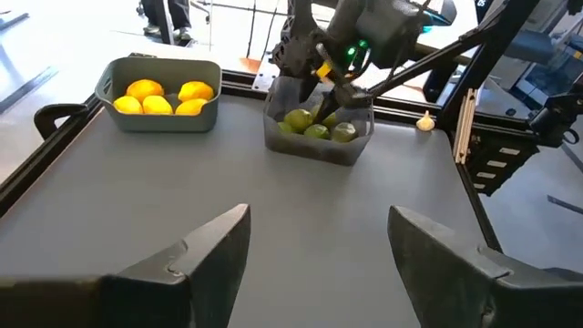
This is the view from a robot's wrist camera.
Which is the more faraway one, the surface at column 111, row 149 or the surface at column 517, row 193? surface at column 517, row 193
Which is the more faraway one, the surface at column 155, row 195 or the surface at column 542, row 37? surface at column 542, row 37
Which is the more faraway one, the surface at column 113, row 179 or the surface at column 342, row 286? surface at column 113, row 179
Measure the surface at column 112, row 130 to the surface at column 113, row 179, straight line. In centimetres, please. Number only. 11.8
what is distance of the surface at column 112, row 130 to the camera
In centimetres, please. Number only. 53.1
